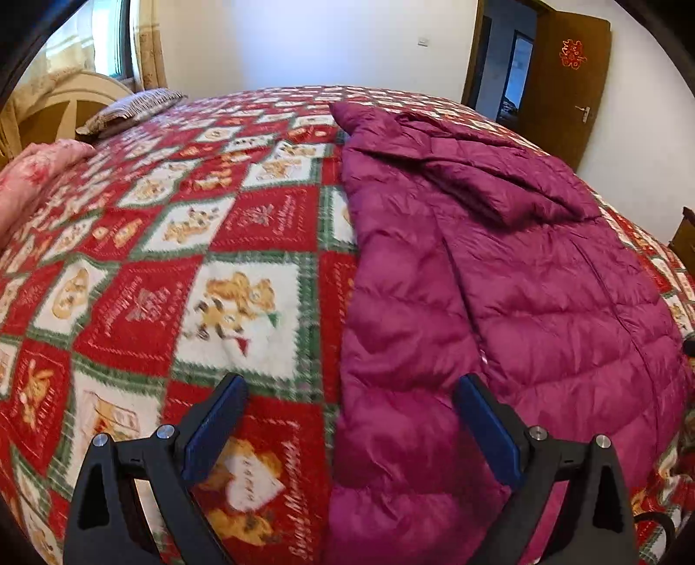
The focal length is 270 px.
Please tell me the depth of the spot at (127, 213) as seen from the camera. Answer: 20.8 cm
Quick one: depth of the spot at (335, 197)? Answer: 22.6 cm
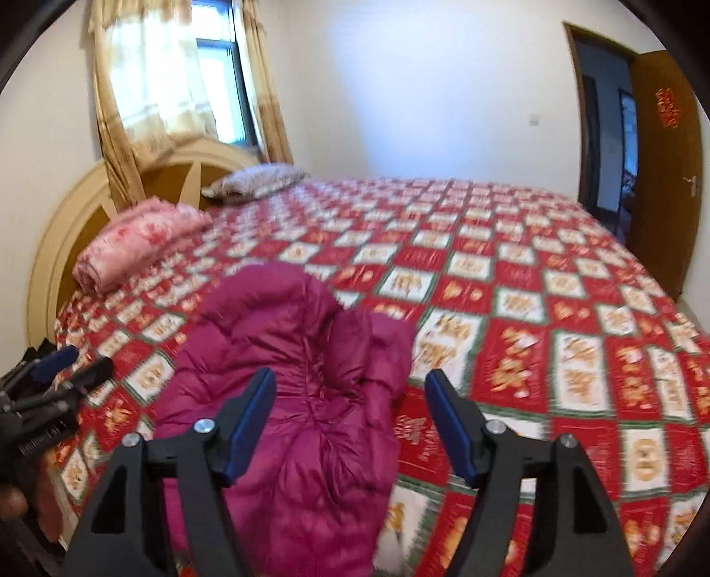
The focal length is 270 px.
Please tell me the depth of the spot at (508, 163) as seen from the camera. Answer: 168.1 cm
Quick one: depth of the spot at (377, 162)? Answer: 212.4 cm
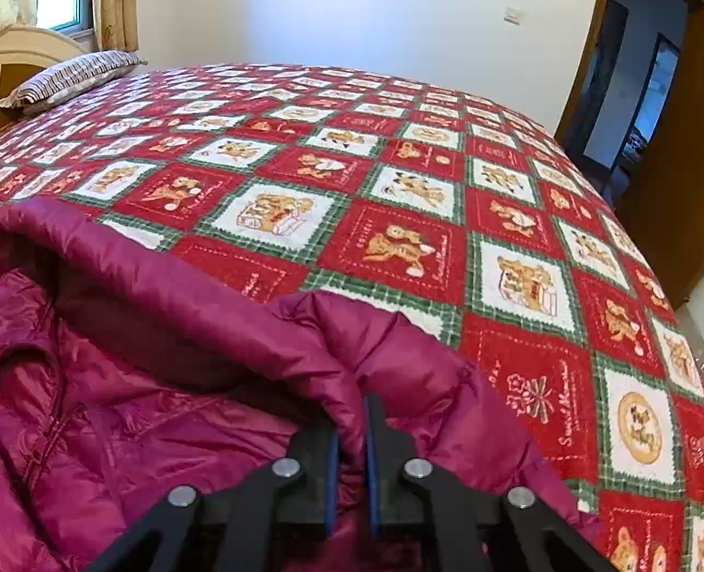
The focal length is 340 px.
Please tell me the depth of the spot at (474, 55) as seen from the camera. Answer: 142.2 cm
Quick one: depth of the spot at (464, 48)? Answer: 141.2 cm
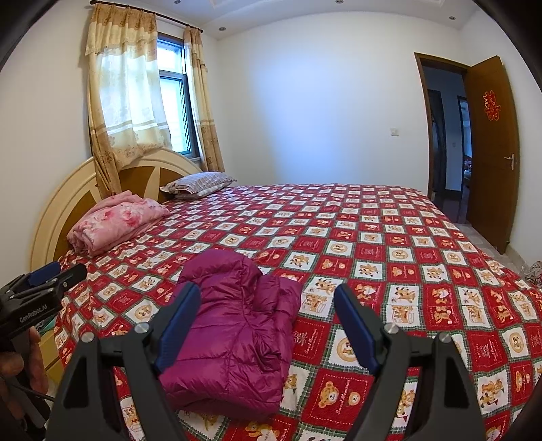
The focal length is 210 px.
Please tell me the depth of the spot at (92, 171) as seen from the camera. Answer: 98.5 cm
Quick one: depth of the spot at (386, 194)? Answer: 109.2 cm
